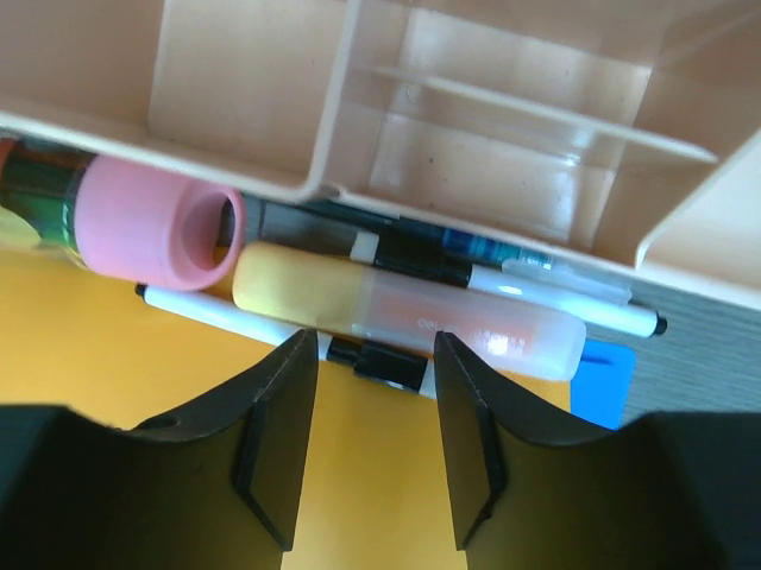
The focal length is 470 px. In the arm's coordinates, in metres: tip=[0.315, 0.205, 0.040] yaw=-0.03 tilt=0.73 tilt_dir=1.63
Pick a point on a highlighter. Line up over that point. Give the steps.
Highlighter: at (404, 316)
Where the gripper would land: (374, 339)
Error right in the picture ≈ 0.010 m
Error up in the picture ≈ 0.008 m
Picture right, in the arm's axes = (cos(yaw), sin(yaw)) = (cos(-0.03), sin(-0.03)) = (1.000, -0.030)
Picture up, in the arm's axes = (-sin(yaw), cos(yaw)) = (0.030, 1.000)
Move = error right · picture right + error up · picture up = 0.010 · (1.000, -0.030) + 0.008 · (0.030, 1.000) = (0.010, 0.008) m
Goal = tip + move = (0.315, 0.205) + (0.010, 0.008) = (0.325, 0.213) m
Length of the move = √(0.010² + 0.008²) = 0.013 m
Lined up before the move (within 0.02 m)? 0.013 < 0.02, so yes
